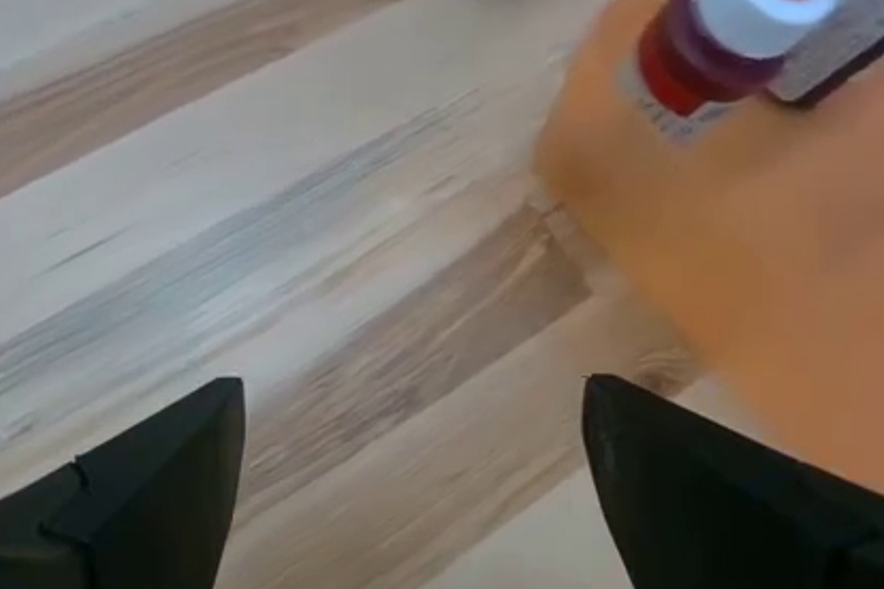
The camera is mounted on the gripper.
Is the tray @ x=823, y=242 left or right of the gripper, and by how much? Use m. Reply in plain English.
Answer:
0.165m right to line up with the tray @ x=823, y=242.
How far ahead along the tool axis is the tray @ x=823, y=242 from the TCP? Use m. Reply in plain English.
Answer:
About 0.154m along the axis.
